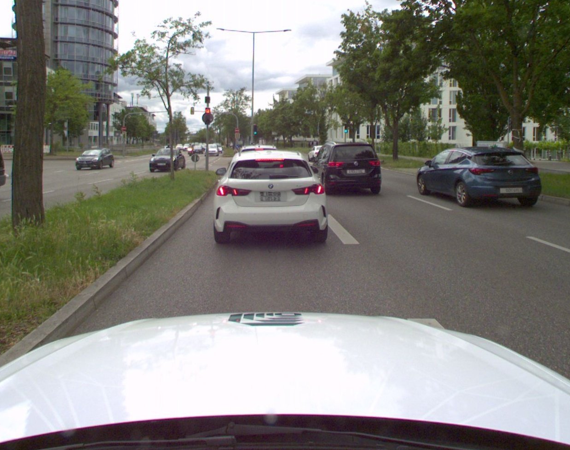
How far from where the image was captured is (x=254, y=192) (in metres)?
6.63

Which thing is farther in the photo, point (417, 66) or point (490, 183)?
point (417, 66)

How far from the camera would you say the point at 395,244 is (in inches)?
279

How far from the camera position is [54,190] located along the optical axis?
15.7m

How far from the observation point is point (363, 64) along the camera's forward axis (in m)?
29.1

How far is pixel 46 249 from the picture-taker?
210 inches

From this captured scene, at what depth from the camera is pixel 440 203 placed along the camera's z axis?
11.7m

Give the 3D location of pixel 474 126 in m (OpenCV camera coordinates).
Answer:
(13.79, -7.25, 32.97)

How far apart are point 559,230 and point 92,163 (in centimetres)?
2900

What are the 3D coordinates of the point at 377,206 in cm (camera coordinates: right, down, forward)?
(224, -49, 1123)

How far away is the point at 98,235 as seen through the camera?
20.4 ft

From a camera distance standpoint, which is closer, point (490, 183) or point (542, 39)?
point (490, 183)

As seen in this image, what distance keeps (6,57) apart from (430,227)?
69653 mm

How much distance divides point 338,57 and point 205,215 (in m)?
26.1

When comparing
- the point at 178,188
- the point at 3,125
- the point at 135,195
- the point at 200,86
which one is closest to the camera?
the point at 135,195

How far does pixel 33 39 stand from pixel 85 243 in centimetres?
302

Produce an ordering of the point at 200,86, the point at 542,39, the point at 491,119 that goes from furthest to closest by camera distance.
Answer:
the point at 491,119
the point at 542,39
the point at 200,86

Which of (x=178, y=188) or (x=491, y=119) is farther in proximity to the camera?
(x=491, y=119)

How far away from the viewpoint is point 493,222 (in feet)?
29.3

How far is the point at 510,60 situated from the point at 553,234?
12.0m

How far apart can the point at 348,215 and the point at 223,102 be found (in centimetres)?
7084

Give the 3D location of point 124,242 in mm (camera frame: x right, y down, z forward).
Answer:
(-2214, 214, 6119)

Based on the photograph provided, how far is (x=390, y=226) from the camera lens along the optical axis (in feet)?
28.1
